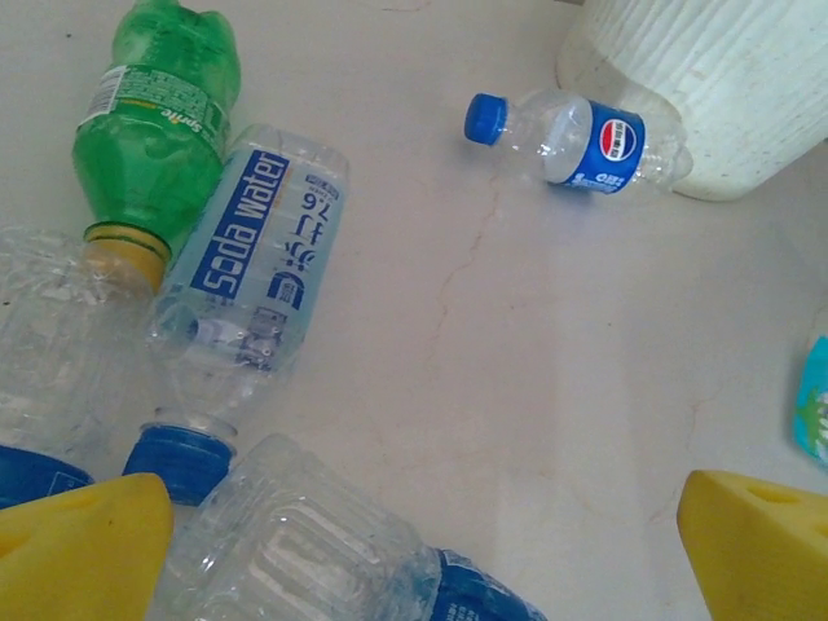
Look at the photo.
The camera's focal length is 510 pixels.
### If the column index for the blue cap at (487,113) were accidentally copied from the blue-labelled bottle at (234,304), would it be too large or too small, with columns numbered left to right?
Too small

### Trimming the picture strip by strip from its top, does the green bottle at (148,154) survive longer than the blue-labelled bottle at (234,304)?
No

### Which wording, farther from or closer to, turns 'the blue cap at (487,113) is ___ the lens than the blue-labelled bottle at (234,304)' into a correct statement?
Farther from

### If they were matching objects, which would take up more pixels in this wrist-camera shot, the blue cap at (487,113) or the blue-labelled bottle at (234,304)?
The blue-labelled bottle

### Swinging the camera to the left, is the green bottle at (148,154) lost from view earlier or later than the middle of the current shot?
Later

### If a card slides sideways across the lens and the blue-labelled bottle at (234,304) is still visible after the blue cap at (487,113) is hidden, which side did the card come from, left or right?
Right

